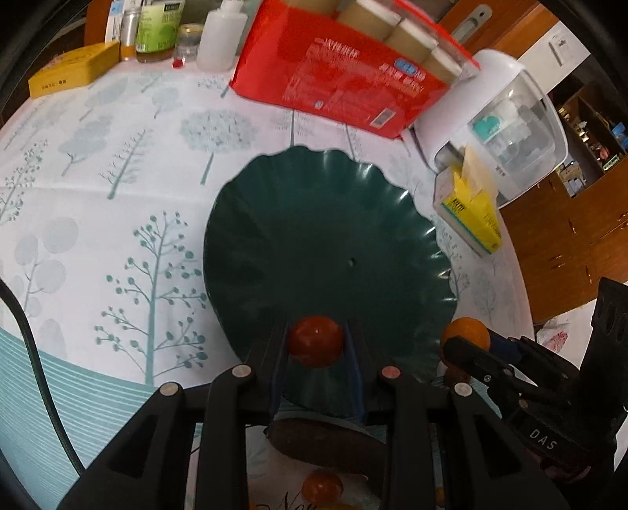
Q1. Quick one: the point at (248, 433) or the point at (293, 248), which is farther out from the camera?
A1. The point at (293, 248).

Q2. How far is the point at (349, 253) from me, looking through this camera (centimetres)?
A2. 21.0 centimeters.

Q3. From this vantage point, how far off is the point at (313, 245) (centimetres)?
A3. 19.7 centimeters.

Q4. Quick one: depth of the point at (304, 392) (centimetres)?
A4. 13.4 centimeters.

Q5. In this picture, how far from the camera is the point at (359, 388) (centimetres)?
A5. 7.2 centimeters.

